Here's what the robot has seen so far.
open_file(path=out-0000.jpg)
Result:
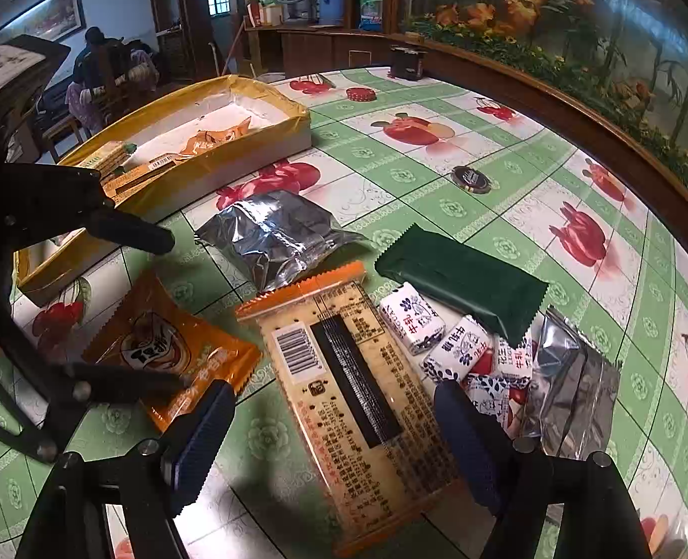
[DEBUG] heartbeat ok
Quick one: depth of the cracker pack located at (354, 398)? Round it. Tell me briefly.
Somewhere near 12 cm.
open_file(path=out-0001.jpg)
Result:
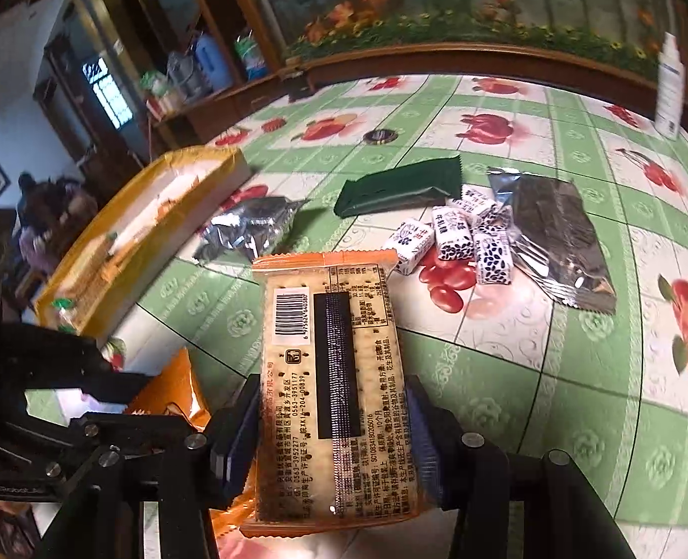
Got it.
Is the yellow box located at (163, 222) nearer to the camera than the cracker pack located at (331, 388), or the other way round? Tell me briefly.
Closer: the cracker pack
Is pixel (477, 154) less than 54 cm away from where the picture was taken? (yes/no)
Yes
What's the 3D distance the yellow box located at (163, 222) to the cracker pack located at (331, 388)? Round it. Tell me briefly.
Close to 23 cm.
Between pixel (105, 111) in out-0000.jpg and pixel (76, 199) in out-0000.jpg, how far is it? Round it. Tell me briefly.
Straight line: 328 cm.
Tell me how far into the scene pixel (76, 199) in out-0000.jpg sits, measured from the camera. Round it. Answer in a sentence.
The depth is 11 cm.
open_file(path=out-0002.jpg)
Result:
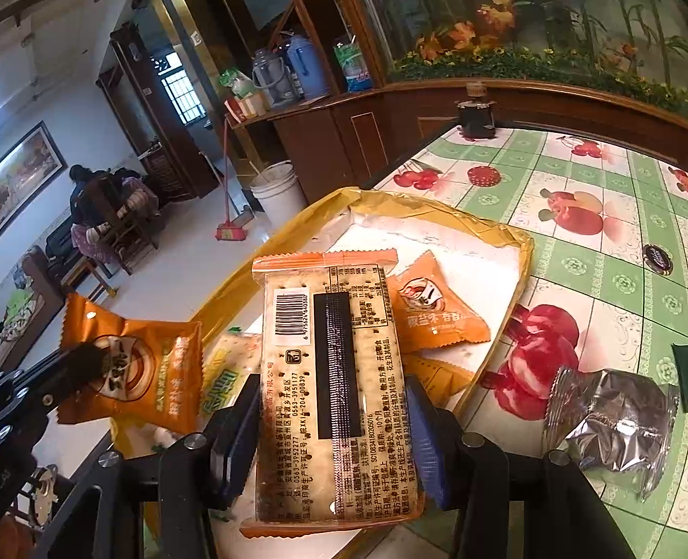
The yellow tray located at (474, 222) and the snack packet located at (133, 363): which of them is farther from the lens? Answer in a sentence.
The yellow tray is farther.
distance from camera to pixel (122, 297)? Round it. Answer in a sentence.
I'd say 218 cm.
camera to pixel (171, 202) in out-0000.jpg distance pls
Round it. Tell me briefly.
Approximately 21 cm.
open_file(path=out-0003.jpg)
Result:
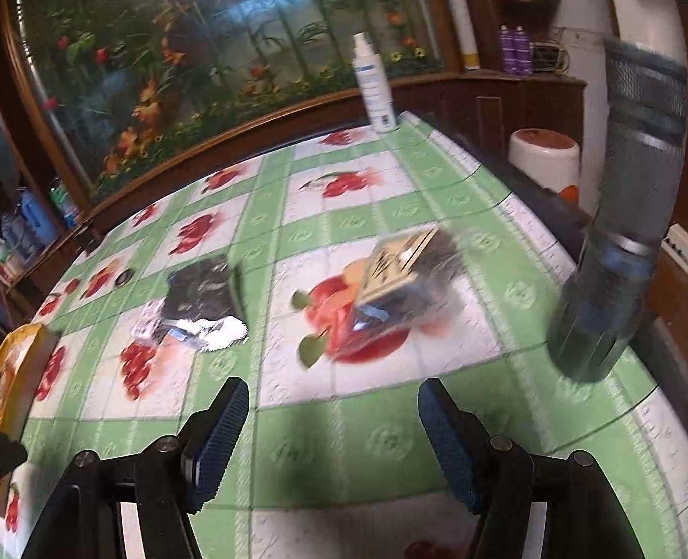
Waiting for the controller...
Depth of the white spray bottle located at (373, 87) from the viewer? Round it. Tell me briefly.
Approximately 41 cm.
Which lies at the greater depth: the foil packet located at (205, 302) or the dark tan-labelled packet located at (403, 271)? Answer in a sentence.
The more distant is the foil packet.
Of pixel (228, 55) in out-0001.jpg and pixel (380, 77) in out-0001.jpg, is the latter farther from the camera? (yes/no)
No
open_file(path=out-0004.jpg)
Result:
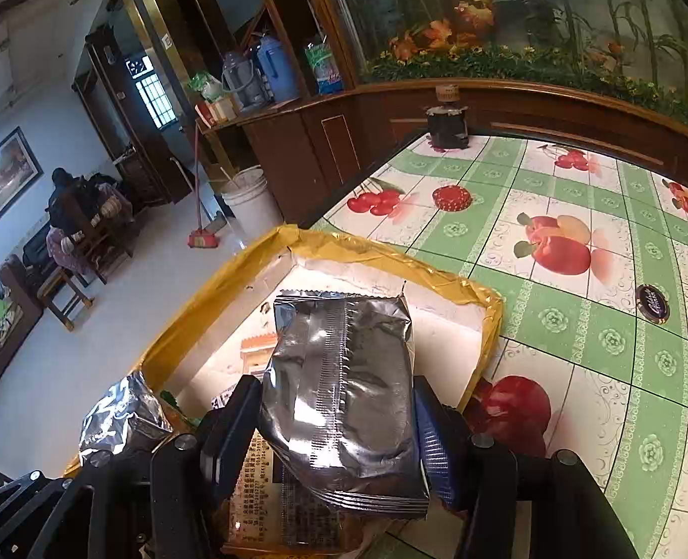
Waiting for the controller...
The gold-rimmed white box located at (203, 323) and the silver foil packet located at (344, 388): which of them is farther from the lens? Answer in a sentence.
I think the gold-rimmed white box.
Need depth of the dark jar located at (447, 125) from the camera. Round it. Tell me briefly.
Depth: 38 cm.
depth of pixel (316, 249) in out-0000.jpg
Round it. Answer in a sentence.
I'd say 16 cm.
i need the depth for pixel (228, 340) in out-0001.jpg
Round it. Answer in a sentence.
I'd say 18 cm.
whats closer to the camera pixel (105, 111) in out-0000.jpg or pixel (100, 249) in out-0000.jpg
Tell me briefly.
Should be pixel (100, 249) in out-0000.jpg.
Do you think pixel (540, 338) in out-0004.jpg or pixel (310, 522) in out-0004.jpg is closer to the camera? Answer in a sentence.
Pixel (310, 522) in out-0004.jpg is in front.
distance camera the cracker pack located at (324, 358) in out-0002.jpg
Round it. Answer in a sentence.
I'd estimate 11 cm.
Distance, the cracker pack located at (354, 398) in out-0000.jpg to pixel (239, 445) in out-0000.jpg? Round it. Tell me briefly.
Best guess: 6 cm.
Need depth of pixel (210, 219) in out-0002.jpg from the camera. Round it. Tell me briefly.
262 cm or so.
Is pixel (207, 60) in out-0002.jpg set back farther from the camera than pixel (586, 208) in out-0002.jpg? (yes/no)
Yes
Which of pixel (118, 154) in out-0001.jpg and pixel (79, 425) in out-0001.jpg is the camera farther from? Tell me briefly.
pixel (118, 154) in out-0001.jpg
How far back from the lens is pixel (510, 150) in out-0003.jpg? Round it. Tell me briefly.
97 cm.
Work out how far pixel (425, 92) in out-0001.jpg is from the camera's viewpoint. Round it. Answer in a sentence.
The depth is 39 cm.
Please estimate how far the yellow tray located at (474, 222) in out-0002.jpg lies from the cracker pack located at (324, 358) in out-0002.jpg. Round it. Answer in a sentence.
The distance is about 17 cm.
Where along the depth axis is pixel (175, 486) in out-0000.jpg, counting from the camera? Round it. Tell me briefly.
6 cm or so.
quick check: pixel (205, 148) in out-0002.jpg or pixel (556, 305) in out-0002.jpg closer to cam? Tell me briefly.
pixel (556, 305) in out-0002.jpg
